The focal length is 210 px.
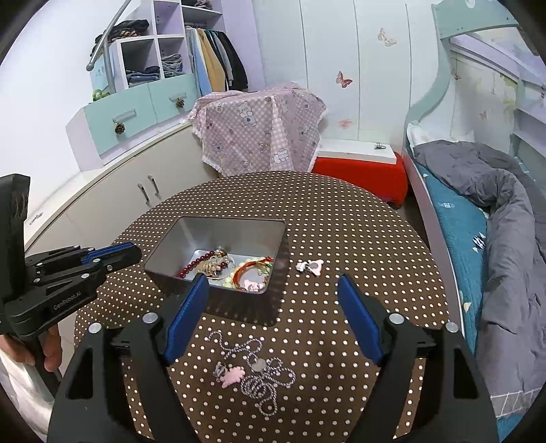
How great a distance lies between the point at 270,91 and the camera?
3.409 ft

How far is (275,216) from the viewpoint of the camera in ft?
1.118

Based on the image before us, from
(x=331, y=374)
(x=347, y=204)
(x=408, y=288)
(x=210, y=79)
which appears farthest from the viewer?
(x=210, y=79)

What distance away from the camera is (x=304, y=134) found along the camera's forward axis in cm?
122.0

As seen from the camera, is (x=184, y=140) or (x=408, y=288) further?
(x=184, y=140)

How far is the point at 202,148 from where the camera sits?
1.101 meters

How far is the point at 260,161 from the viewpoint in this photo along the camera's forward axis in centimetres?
104.6

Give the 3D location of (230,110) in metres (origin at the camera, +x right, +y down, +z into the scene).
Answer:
(-0.212, -0.563, 0.946)

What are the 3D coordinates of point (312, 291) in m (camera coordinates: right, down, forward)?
(0.045, 0.077, 0.226)

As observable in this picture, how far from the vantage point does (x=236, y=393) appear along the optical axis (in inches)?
5.67

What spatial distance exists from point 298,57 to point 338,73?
0.311 m

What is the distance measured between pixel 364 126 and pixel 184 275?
5.244 feet

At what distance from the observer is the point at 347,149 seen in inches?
52.96

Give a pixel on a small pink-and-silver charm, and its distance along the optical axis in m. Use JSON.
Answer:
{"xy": [311, 266], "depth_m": 0.245}

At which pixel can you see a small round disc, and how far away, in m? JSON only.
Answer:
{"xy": [259, 365], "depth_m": 0.160}

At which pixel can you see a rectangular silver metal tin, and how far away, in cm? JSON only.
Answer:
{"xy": [218, 235], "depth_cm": 26.4}

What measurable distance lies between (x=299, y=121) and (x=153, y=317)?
127.6 centimetres

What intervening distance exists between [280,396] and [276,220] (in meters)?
0.178

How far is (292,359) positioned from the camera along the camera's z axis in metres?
0.168

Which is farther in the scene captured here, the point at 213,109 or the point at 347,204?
the point at 213,109
